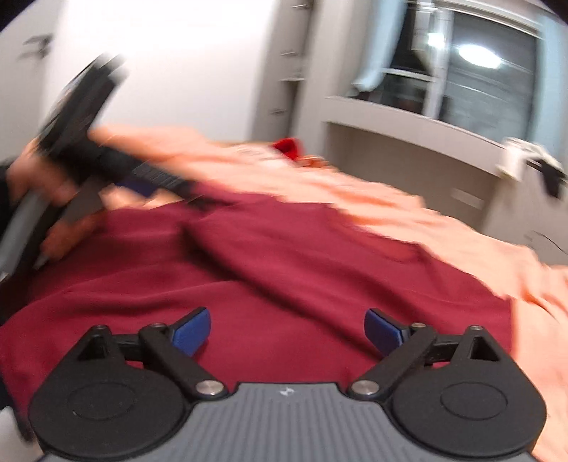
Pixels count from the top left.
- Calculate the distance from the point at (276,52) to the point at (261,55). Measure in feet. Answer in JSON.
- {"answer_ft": 0.6}
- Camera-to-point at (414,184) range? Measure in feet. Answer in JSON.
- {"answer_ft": 6.7}
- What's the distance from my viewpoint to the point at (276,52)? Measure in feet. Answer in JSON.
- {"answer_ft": 6.3}
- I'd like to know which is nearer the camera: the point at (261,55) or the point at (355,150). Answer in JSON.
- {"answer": "point at (261,55)"}
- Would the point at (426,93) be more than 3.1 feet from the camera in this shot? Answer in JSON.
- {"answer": true}
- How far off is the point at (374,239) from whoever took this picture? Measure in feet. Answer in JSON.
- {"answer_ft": 1.2}
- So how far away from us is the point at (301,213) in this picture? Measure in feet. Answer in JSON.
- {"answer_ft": 1.3}
